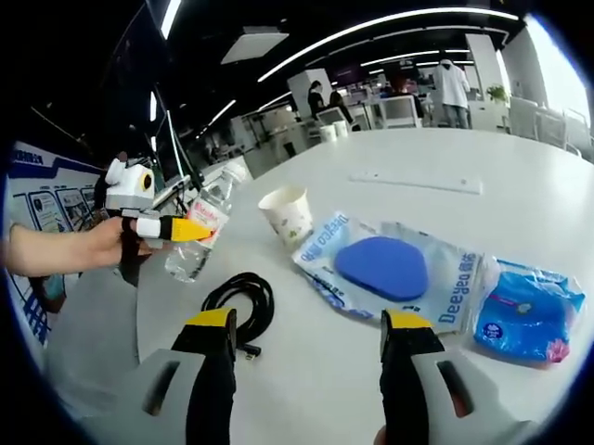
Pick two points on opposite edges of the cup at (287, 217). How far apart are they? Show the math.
Real span ≈ 5.5 cm
Endpoints: (273, 227), (307, 205)
Span in pixels = √((307 - 273)² + (227 - 205)²) = 40 px
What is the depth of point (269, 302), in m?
0.211
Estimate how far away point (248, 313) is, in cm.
21.3
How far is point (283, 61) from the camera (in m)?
3.416
